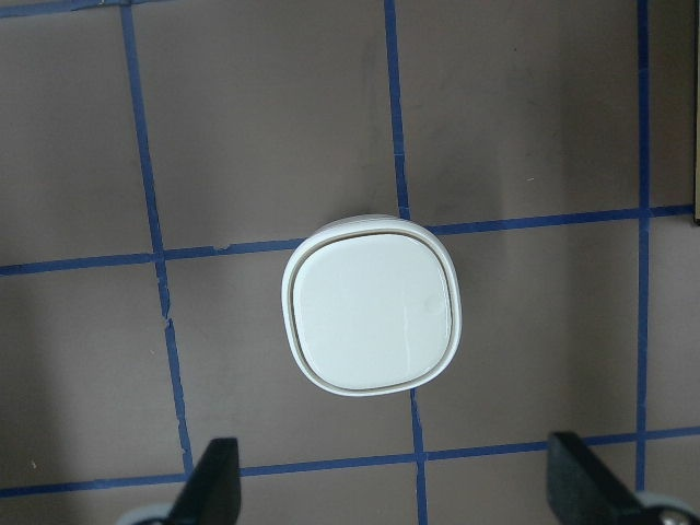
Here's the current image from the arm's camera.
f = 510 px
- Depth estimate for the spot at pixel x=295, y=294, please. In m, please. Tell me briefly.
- I'd estimate 0.363 metres.
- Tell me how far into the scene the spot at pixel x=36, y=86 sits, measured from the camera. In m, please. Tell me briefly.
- 0.458 metres from the camera.
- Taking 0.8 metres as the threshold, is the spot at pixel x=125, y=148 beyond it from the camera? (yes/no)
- No
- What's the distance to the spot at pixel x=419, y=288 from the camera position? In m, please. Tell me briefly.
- 0.359 metres from the camera.
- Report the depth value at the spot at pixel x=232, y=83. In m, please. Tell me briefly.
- The camera is 0.462 metres from the spot at pixel x=232, y=83.
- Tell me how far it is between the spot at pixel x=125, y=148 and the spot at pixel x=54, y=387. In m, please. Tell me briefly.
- It's about 0.255 metres.
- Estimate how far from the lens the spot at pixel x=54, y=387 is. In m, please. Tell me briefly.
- That's 0.512 metres.
